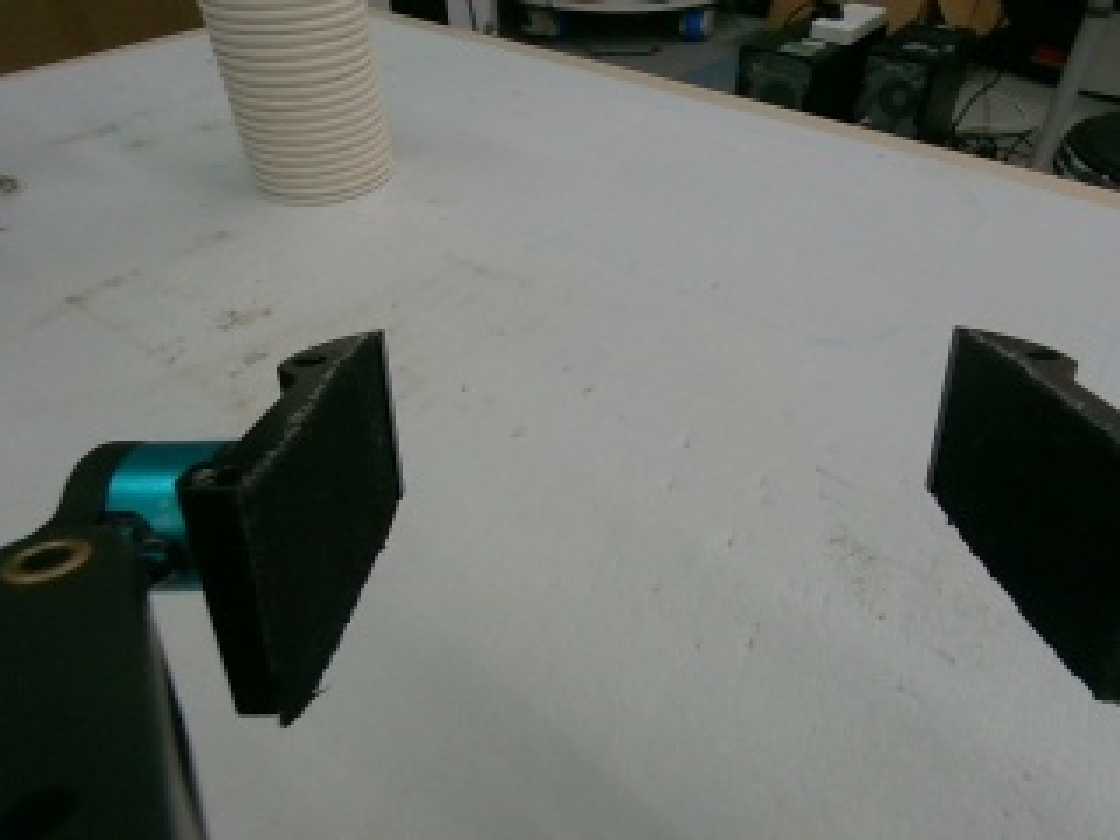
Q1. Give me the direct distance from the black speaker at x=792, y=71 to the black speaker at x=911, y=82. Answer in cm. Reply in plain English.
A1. Estimated: 25.6 centimetres.

